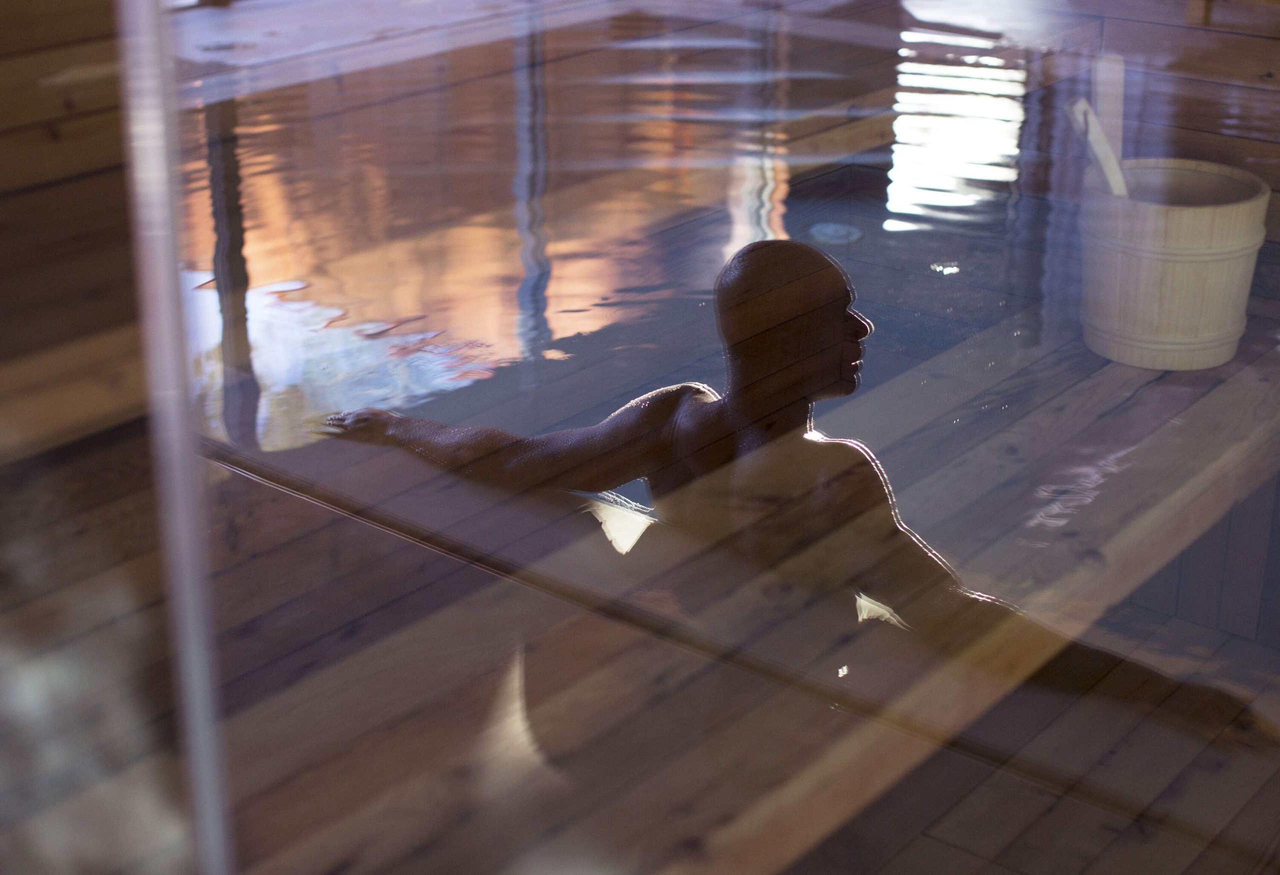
### Pick the nearer of point column 1030, row 529 and point column 1057, row 254.
point column 1030, row 529

### Which one is more in the foreground, the wooden bucket at column 1170, row 260 or point column 579, row 227?
wooden bucket at column 1170, row 260

### Tell me the distance from the camera to point column 686, row 368. (Unit: m) No need to be exact.
2.5

### Estimate the true distance between the wooden bucket at column 1170, row 260 and point column 1030, row 529. (Unit: m) No need to be exact.
0.6

### Kindly provide the distance between point column 1057, row 254 and point column 579, row 227. (Unit: m) No need to be exact.
0.7

